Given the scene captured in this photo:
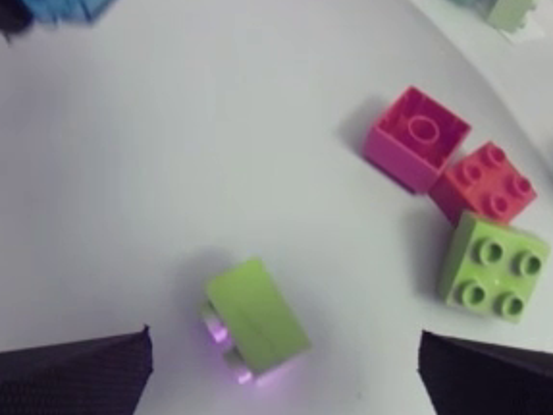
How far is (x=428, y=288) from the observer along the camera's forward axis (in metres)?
0.158

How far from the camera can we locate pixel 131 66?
0.204 meters

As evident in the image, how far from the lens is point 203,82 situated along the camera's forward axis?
199 mm

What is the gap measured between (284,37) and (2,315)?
0.185 meters

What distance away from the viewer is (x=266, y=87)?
0.199m

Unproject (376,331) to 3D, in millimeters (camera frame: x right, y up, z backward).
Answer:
(36, -44, -151)

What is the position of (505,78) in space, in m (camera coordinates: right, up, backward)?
(0.125, 0.073, -0.211)

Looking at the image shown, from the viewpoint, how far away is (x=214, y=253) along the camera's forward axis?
0.532 ft

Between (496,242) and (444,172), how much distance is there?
0.129ft

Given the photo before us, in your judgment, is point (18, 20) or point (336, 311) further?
point (336, 311)

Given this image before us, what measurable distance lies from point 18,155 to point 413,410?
0.200 meters

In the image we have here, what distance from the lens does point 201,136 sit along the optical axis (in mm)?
186

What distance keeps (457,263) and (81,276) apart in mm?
138

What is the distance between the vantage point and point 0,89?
19.9 cm

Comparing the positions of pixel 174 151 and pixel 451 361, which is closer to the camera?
pixel 451 361

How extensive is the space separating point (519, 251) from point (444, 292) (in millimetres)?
30

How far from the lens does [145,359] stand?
101 mm

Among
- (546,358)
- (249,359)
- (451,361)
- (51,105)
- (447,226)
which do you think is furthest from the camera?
(51,105)

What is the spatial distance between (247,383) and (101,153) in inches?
4.50

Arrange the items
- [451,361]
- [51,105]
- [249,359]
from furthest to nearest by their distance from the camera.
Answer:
[51,105] > [249,359] > [451,361]

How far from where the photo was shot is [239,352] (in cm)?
11.9

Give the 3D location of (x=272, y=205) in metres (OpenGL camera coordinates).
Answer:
(-0.002, 0.001, -0.172)

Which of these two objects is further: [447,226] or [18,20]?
[447,226]
